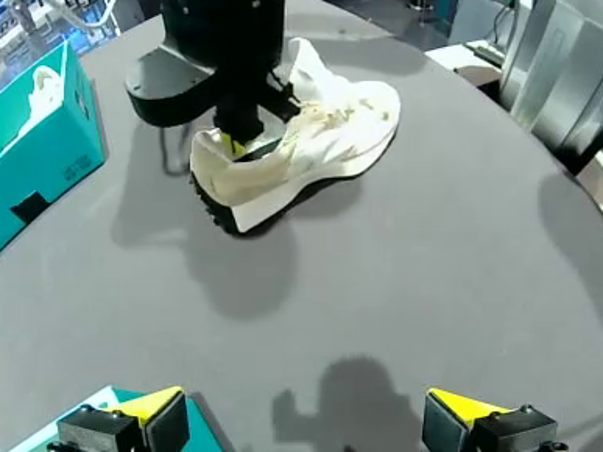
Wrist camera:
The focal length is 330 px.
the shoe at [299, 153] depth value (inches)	13.3
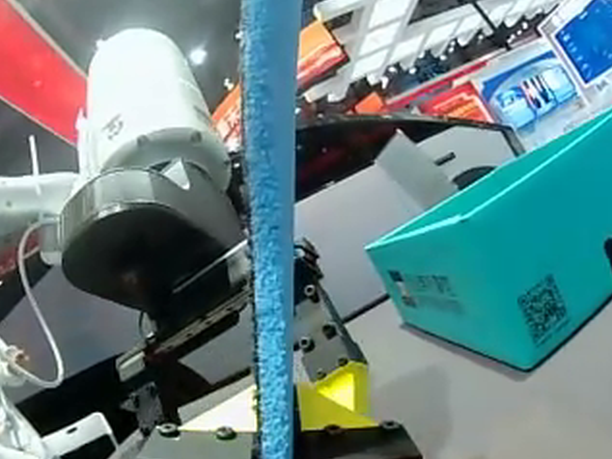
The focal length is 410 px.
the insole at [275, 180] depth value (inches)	2.5
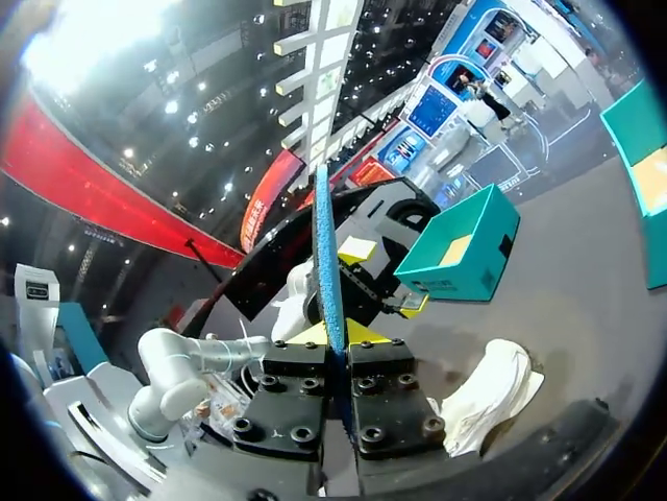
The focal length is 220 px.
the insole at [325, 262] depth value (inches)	4.2
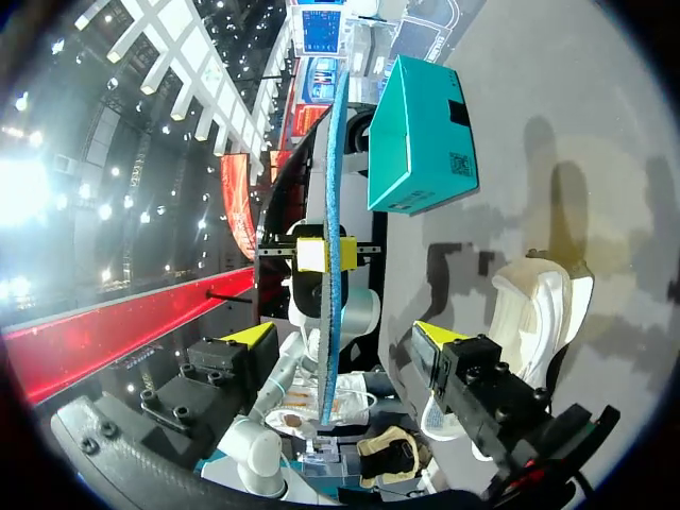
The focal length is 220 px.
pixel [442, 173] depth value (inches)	13.4
